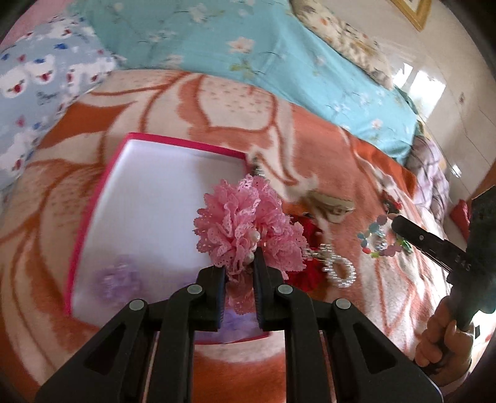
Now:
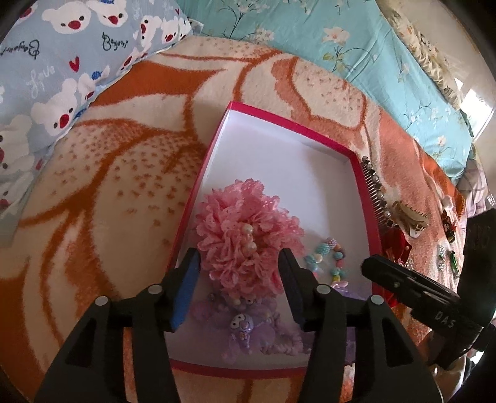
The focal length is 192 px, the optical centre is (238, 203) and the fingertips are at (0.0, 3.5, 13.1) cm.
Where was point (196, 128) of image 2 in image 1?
[106, 159]
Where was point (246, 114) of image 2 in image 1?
[144, 141]
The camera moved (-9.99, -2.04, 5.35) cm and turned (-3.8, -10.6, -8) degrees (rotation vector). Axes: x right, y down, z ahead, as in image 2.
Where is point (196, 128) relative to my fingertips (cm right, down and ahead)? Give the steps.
In image 1: (106, 159)
Lens distortion: too large to triangulate
Depth by eye ≈ 22.3 cm
Right of the camera ≈ -5.3 cm
Down from the camera ≈ -9.4 cm
From the fingertips = (right, down, depth) - fingertips = (-5.3, -9.4, 22.3) - (0.0, 3.5, 13.1) = (-5.3, -12.9, 9.2) cm
Between the fingers? no
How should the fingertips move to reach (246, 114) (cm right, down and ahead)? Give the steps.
In image 1: (144, 141)
Lens distortion: too large to triangulate
Depth by eye ≈ 24.2 cm
Right of the camera ≈ 1.1 cm
Down from the camera ≈ -12.0 cm
From the fingertips = (right, down, depth) - fingertips = (1.1, -12.0, 24.2) - (0.0, 3.5, 13.1) = (1.1, -15.5, 11.1) cm
Between the fingers? no
